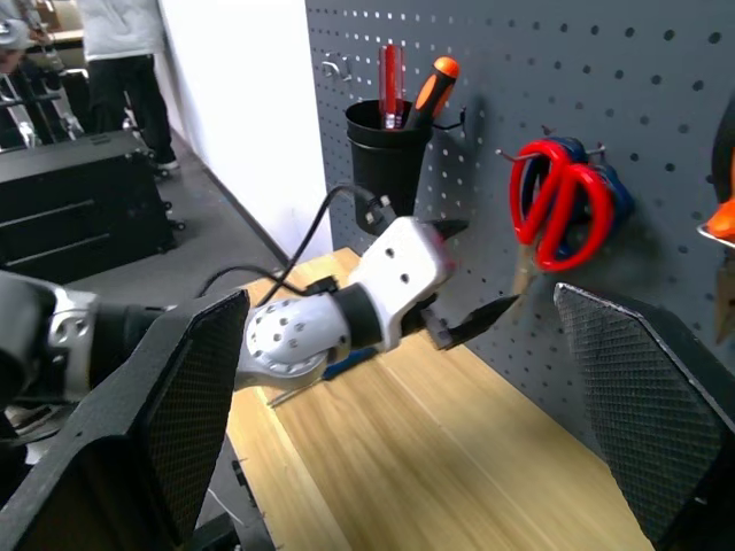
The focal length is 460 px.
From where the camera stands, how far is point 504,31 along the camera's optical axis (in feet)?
1.170

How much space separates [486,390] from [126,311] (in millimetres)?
372

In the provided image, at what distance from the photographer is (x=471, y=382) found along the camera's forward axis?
20.05 inches

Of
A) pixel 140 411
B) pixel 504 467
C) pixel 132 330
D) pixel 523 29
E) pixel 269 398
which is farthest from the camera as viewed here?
pixel 269 398

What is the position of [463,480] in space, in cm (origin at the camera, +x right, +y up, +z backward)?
(9.4, -19.0, -41.3)

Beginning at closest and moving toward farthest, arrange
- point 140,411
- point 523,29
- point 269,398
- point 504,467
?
point 140,411, point 523,29, point 504,467, point 269,398

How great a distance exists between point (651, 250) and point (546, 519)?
0.237 meters

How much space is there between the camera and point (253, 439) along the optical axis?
0.477 meters

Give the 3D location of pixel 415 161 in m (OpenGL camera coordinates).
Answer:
(0.051, 0.107, -0.423)

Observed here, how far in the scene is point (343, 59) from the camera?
1.910ft

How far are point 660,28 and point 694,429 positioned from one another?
0.293 m

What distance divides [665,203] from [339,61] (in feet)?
1.464

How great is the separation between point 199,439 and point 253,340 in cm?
25.2

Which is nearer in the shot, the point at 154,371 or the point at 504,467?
the point at 154,371

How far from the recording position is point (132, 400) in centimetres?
6.3

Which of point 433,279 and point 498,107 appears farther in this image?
point 498,107

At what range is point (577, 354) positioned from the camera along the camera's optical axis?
0.098 metres

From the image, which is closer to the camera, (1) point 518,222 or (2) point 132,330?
(2) point 132,330

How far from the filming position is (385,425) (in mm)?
474

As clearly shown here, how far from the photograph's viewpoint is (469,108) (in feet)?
1.384

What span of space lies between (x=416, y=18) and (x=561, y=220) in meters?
0.258

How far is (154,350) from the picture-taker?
0.235 ft

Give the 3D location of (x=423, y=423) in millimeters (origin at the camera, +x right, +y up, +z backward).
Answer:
(65, -156, -472)
